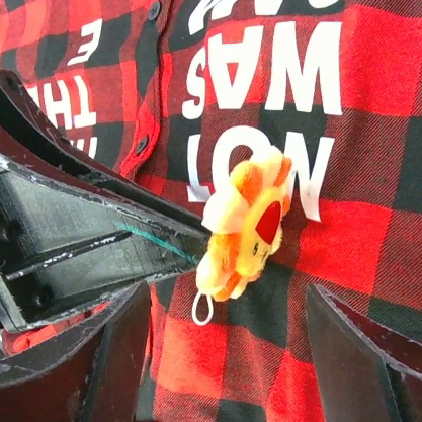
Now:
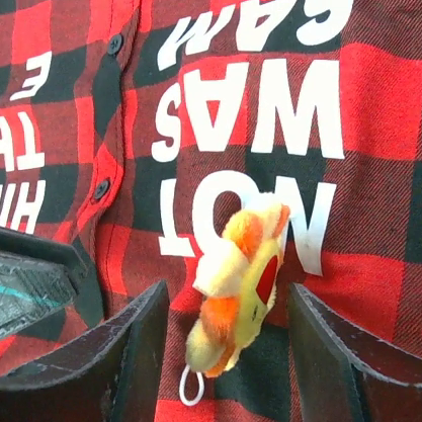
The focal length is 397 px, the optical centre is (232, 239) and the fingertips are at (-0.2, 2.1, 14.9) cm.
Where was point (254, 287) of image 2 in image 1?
[254, 226]
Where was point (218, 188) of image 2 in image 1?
[233, 142]
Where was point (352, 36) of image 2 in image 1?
out of view
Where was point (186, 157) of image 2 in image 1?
[209, 114]
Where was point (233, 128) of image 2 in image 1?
[249, 87]
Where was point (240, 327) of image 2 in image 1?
[241, 259]
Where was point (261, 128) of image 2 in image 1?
[274, 87]
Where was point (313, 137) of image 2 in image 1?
[316, 95]
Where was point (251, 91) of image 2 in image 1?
[265, 53]
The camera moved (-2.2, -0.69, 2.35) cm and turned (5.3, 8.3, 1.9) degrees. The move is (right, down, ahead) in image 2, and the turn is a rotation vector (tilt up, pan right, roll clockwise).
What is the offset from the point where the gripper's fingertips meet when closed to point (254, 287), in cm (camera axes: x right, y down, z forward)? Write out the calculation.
Match in image 1: (254, 226)
Lens distortion: small
Corrected for the turn = (254, 226) rotated by (-5.3, -8.3, -1.9) degrees = (196, 263)
Disparity in x = 196 - 254 = -58 px
Pixels from centre = 196 - 232 = -36 px
Depth = (focal length * move right - pixels from centre * move ahead) / disparity = (397 * (-2.2) - (-36) * 2.35) / (-58) = (-873.4 - (-84.6)) / (-58) = -788.8 / (-58) = 13.6 cm
Right of the camera = (x - centre x) * depth / focal length = (254 - 232) * 13.6 / 397 = 0.8 cm
Down from the camera = (y - centre y) * depth / focal length = (287 - 239) * 13.6 / 397 = 1.6 cm
From the fingertips = (right, down, depth) - fingertips = (0.8, 1.6, 13.6) - (-0.2, 2.1, 14.9) = (1.0, -0.5, -1.3) cm
Between the fingers? maybe
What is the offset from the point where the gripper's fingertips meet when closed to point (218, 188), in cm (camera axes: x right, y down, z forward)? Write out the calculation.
Match in image 1: (233, 142)
Lens distortion: small
Corrected for the turn = (233, 142) rotated by (-5.3, -8.3, -1.9) degrees = (173, 180)
Disparity in x = 173 - 218 = -45 px
Pixels from centre = 173 - 232 = -59 px
Depth = (focal length * move right - pixels from centre * move ahead) / disparity = (397 * (-2.2) - (-59) * 2.35) / (-45) = (-873.4 - (-138.65)) / (-45) = -734.75 / (-45) = 16.3 cm
Right of the camera = (x - centre x) * depth / focal length = (218 - 232) * 16.3 / 397 = -0.6 cm
Down from the camera = (y - centre y) * depth / focal length = (188 - 239) * 16.3 / 397 = -2.1 cm
From the fingertips = (right, down, depth) - fingertips = (-0.6, -2.1, 16.3) - (-0.2, 2.1, 14.9) = (-0.4, -4.2, 1.4) cm
Between the fingers? no
